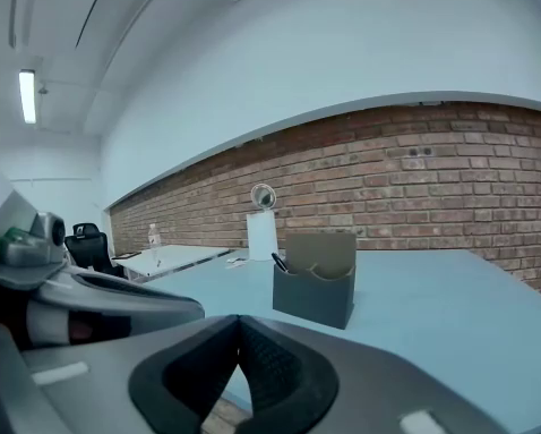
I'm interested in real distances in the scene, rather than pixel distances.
Work out how far pixel x=172, y=162 is from pixel x=157, y=314.
Answer: ~1.404 m
Work out how far pixel x=114, y=247 is from pixel x=246, y=172.
Answer: ~3.397 m
Work out how far pixel x=129, y=323 is from pixel x=203, y=290.
Answer: ~0.443 m
Who's closer to the camera, pixel x=234, y=311 or pixel x=157, y=314?
Answer: pixel x=157, y=314
Please report the distance between the lens and pixel x=246, y=172.
Answer: ~1.039 m
What's the camera's distance to pixel x=172, y=162?
Answer: ~1.186 m
